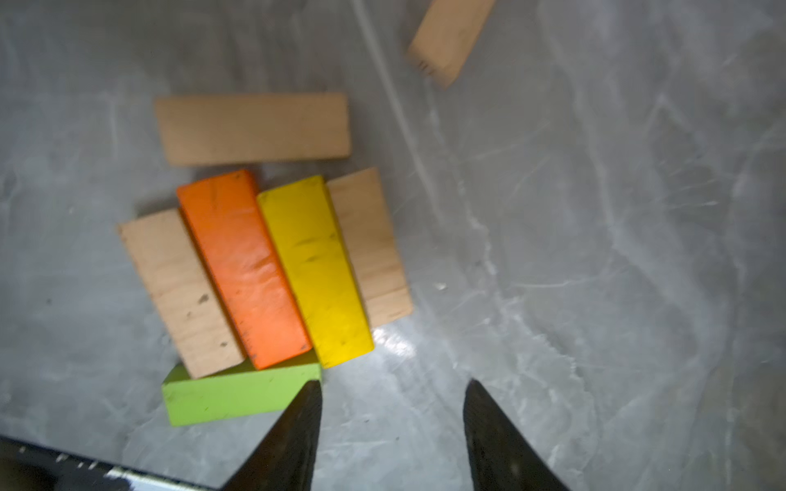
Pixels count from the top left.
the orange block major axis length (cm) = 8.8
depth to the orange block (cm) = 12.1
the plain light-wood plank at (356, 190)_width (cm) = 2.4
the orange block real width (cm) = 3.0
